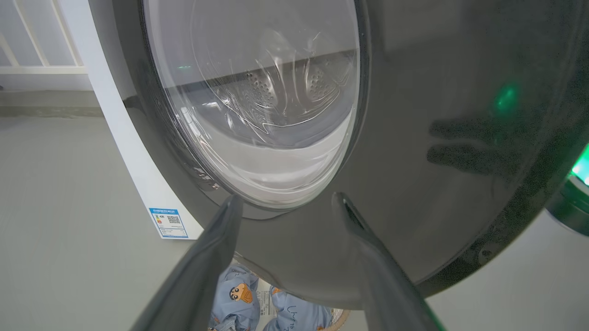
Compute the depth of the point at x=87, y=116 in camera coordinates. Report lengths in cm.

112.9

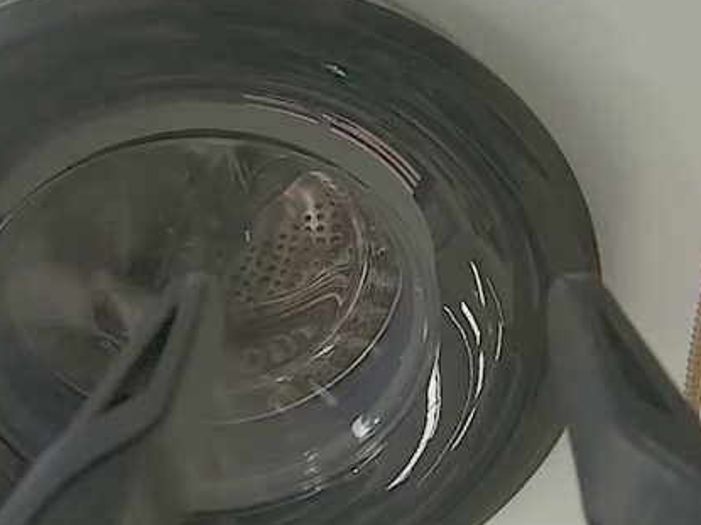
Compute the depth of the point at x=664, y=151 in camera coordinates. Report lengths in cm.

49.9

